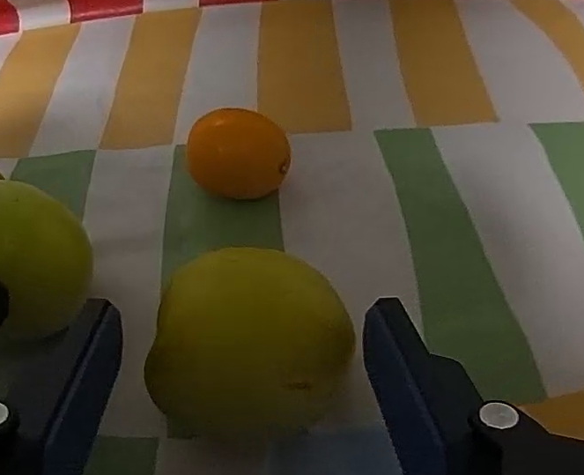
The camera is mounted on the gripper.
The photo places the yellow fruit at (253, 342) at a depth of 11.3 centimeters.
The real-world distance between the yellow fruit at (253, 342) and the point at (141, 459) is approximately 5.6 centimeters.
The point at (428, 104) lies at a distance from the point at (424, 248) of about 7.5 centimeters.
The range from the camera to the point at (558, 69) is 23.3 centimeters.
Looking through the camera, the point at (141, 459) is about 13.6 centimeters away.
